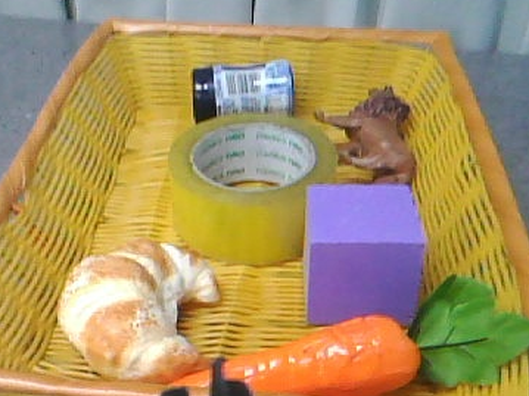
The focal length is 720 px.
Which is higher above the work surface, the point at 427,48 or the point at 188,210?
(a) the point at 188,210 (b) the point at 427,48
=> b
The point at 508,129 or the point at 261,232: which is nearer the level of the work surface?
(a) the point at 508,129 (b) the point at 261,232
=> a
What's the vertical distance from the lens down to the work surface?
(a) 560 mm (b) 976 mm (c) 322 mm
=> c
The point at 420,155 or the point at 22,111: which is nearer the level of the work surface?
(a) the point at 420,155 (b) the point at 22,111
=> b
